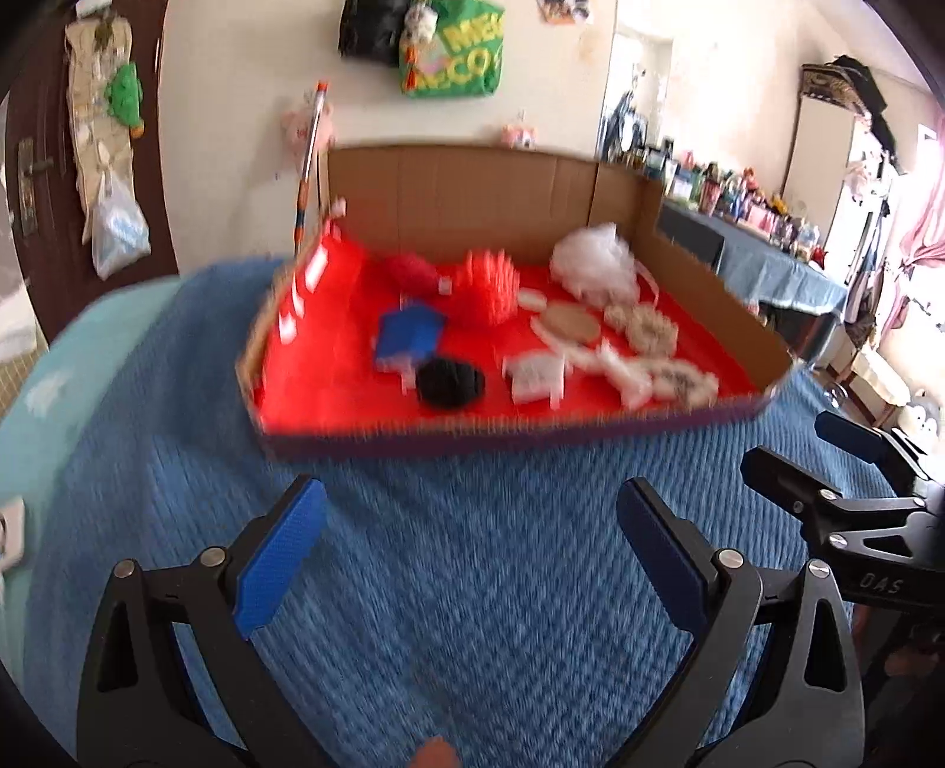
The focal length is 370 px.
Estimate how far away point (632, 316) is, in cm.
29.3
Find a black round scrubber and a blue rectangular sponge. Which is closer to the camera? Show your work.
Black round scrubber: pixel (449, 381), depth ≈ 20.3 cm
Blue rectangular sponge: pixel (411, 337), depth ≈ 24.5 cm
Depths: 20.3 < 24.5
Answer: black round scrubber
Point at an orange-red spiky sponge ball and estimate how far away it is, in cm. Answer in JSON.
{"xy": [491, 284], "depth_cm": 24.7}
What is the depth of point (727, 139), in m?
1.13
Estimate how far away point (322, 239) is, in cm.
28.8
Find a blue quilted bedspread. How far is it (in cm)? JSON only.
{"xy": [473, 562], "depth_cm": 15.0}
